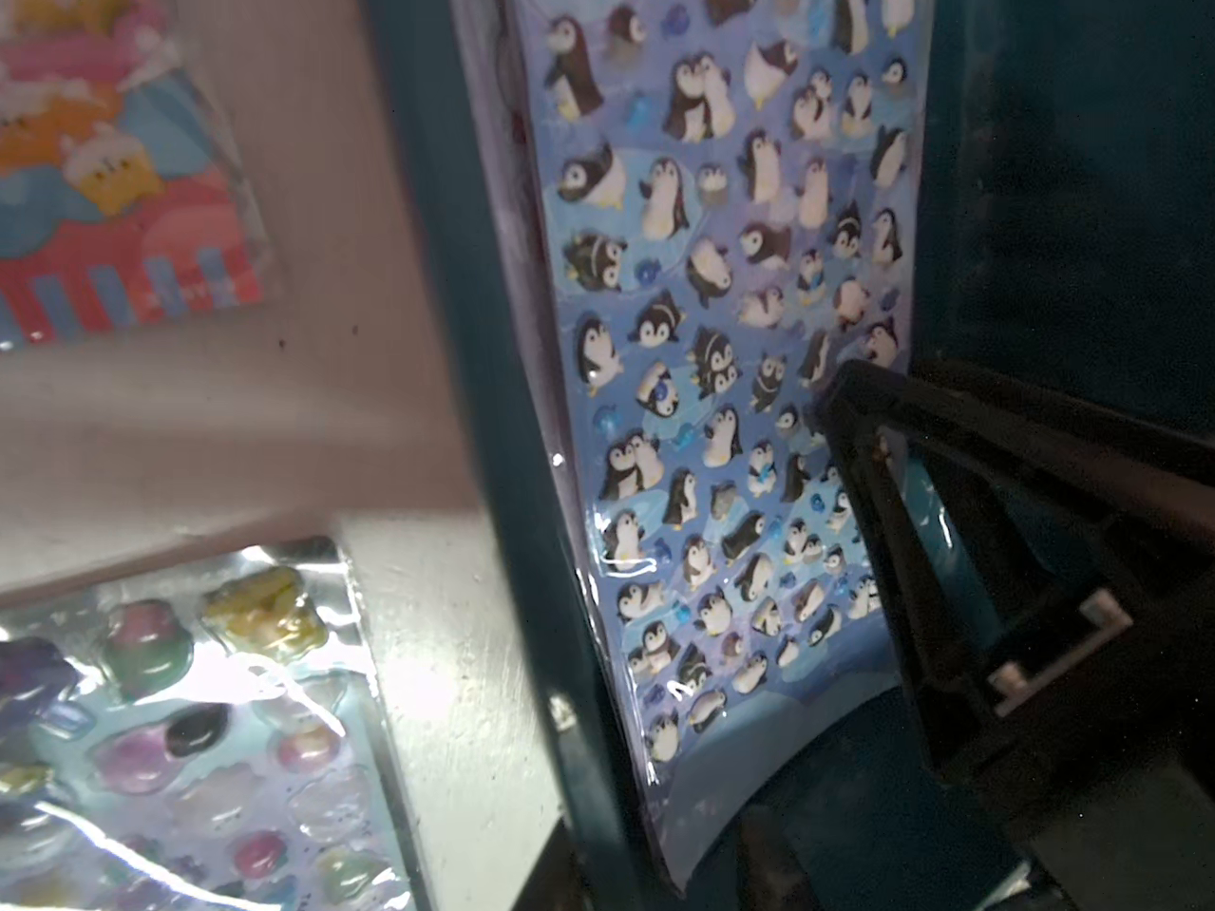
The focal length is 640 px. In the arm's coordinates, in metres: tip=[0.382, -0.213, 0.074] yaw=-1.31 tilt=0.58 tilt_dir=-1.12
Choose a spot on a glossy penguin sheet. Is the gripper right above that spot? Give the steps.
Glossy penguin sheet: pixel (80, 853)
Where the gripper would land: (520, 651)
Error right in the image ≈ -0.078 m
Error up in the image ≈ -0.010 m
Image right, in the arm's axes = (cos(yaw), sin(yaw)) = (cos(-1.31), sin(-1.31)) = (0.258, -0.966)
Image up, in the arm's axes = (-sin(yaw), cos(yaw)) = (0.966, 0.258)
Move = error right × image right + error up × image up = -0.078 × (0.258, -0.966) + (-0.010) × (0.966, 0.258) = (-0.030, 0.073) m
Goal = tip + move = (0.382, -0.213) + (-0.030, 0.073) = (0.352, -0.140) m
Distance to move = √((-0.030)² + 0.073²) = 0.079 m
Lined up (within 0.02 m)? 0.079 ≥ 0.02, so no
